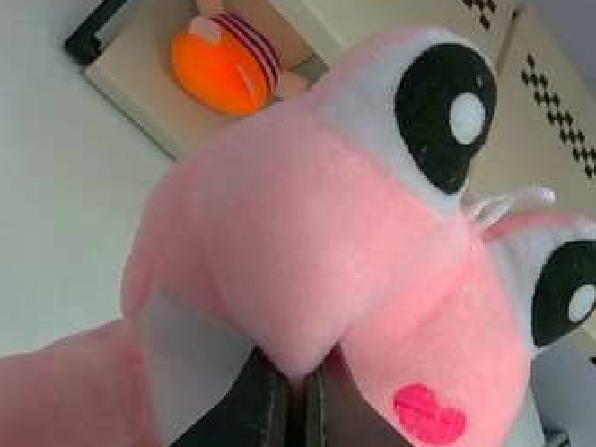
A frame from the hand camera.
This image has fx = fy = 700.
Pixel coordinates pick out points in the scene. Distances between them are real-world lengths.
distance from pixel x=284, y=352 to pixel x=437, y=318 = 1.5 inches
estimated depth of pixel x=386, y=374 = 5.6 inches
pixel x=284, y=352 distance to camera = 4.9 inches
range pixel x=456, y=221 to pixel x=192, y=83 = 19.7 inches
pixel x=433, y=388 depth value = 5.7 inches
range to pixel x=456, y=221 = 5.5 inches
